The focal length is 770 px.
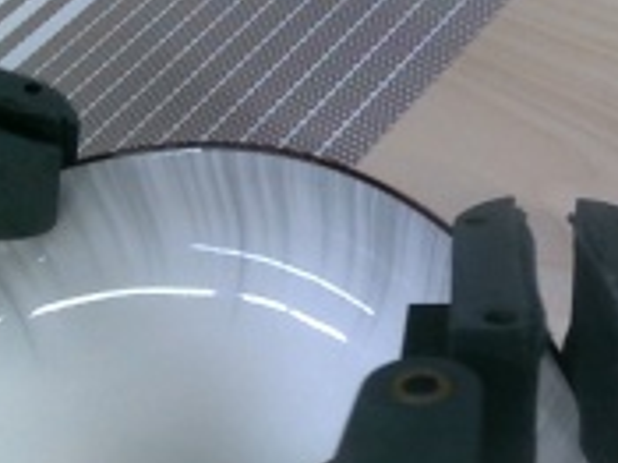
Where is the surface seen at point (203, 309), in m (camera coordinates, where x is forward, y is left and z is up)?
(0.173, 0.021, -0.017)

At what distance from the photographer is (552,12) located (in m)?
0.20

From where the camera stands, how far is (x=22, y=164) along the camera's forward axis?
152 millimetres

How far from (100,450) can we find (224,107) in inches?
4.04

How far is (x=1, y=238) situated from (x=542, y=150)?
11.6cm

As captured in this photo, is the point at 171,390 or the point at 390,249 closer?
the point at 390,249

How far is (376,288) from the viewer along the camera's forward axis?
149 millimetres

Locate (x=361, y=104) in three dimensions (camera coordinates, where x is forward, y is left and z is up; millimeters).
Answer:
(212, -15, 35)

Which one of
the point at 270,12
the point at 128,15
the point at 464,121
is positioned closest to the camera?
the point at 464,121

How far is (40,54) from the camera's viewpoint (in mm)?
298

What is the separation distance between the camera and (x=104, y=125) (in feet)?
0.84

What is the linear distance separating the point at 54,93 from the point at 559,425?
12.2 centimetres

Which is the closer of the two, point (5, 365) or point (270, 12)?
point (5, 365)

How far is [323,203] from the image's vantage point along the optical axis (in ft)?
0.49

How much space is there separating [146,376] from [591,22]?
0.456ft

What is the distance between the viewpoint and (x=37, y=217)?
160mm

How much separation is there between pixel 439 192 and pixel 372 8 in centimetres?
7.7

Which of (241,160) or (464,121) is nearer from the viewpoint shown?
(241,160)

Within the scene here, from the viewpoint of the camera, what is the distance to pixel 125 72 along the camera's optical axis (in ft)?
0.88

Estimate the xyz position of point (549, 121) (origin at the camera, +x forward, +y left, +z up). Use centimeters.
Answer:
(18.1, -5.9, 2.7)

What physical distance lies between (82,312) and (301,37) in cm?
10.8

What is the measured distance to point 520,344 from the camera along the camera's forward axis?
0.07 m

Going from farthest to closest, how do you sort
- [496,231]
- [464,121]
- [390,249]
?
[464,121] → [390,249] → [496,231]
